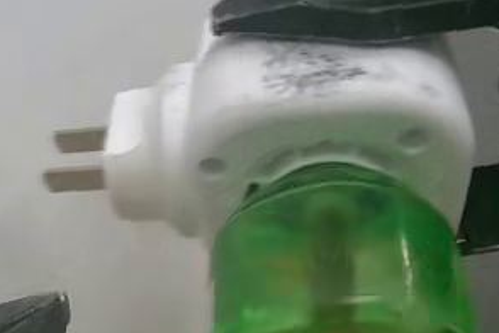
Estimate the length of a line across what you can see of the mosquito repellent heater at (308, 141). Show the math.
True span ≈ 6.4 cm
Edge pixels: (104, 141), (474, 141)
Apparent span = 474 − 104 = 370 px
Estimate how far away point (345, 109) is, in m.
0.102
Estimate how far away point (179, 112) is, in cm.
11.3
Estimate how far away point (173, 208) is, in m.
0.118
